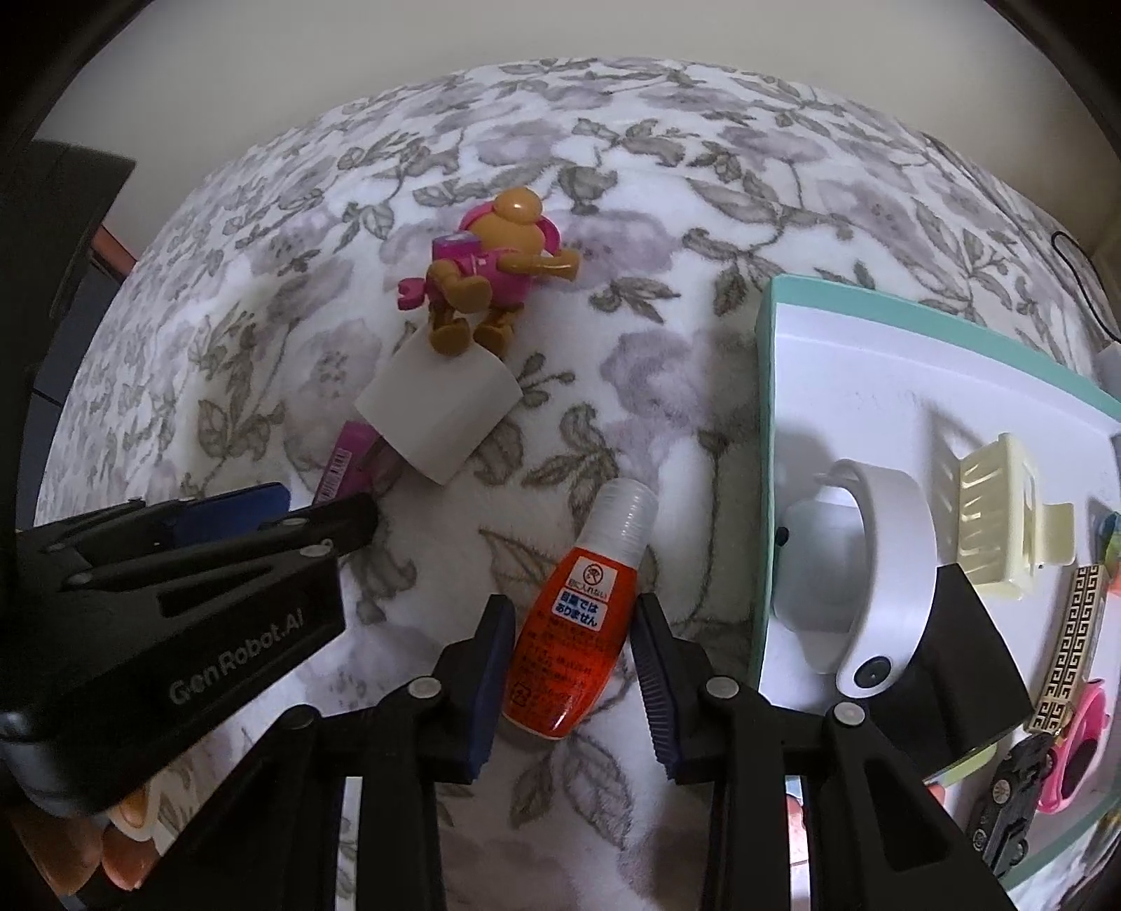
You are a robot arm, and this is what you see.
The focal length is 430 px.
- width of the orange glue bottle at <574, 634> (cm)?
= 2.5
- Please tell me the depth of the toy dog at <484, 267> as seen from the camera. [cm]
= 12.1
